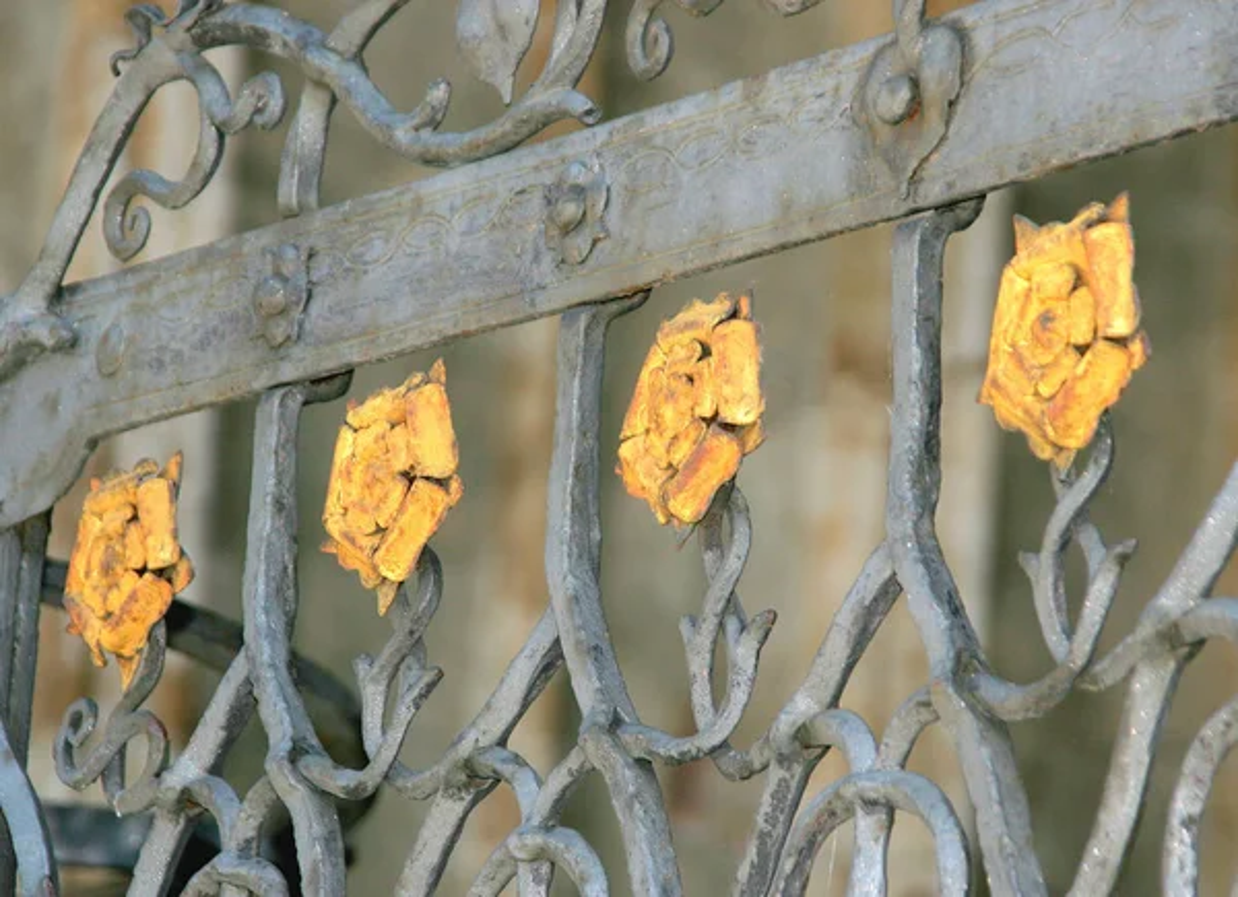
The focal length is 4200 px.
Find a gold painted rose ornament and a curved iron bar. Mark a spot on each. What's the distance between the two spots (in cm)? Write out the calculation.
Gold painted rose ornament: pixel (1065, 330), depth ~ 137.3 cm
Curved iron bar: pixel (380, 687), depth ~ 156.0 cm
Gap across the image ~ 26.7 cm
Depth gap = 156.0 - 137.3 = 18.7 cm
Straight-line distance = sqrt(gap across the image**2 + depth gap**2) = sqrt(26.7**2 + 18.7**2) = 32.6 cm
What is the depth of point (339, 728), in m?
2.007
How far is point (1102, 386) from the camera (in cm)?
136.2
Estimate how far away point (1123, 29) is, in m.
1.396
